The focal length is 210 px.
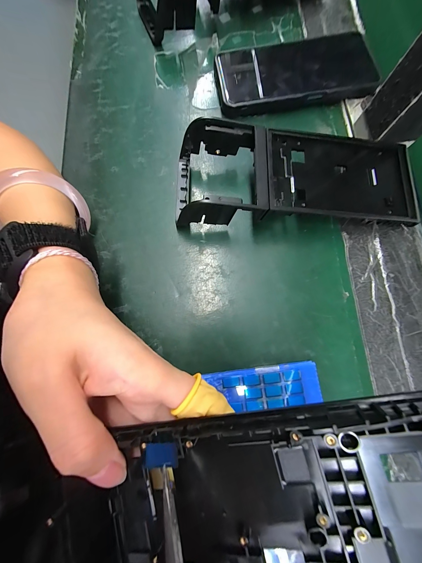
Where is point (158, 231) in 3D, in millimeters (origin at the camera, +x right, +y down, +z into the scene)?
(-50, -47, 199)

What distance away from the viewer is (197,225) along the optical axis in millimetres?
191

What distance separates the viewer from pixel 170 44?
0.25 meters

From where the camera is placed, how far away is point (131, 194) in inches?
8.13

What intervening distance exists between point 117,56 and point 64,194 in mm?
222

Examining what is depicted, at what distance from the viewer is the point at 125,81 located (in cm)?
24.0

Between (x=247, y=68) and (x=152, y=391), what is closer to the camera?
(x=152, y=391)

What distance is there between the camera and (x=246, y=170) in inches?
8.34

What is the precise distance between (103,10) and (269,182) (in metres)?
0.35

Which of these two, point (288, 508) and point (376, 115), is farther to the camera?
point (376, 115)

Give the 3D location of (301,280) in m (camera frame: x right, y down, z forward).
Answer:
(0.082, -0.001, 0.190)

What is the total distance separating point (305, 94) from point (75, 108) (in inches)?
9.79

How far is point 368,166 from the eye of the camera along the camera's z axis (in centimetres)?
19.0

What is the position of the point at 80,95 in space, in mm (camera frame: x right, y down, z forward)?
(-148, -212, 239)

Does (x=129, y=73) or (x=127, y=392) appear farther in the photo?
(x=129, y=73)

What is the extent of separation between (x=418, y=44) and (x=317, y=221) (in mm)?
135

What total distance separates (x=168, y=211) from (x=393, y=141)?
219mm

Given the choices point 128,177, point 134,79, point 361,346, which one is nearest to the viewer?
point 361,346

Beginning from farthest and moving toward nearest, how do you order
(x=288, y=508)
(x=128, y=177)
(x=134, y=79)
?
(x=134, y=79) → (x=128, y=177) → (x=288, y=508)

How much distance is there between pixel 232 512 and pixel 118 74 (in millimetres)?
384

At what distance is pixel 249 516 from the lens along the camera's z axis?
0.07m

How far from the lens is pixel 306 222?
0.20 metres

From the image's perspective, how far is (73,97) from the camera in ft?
0.79
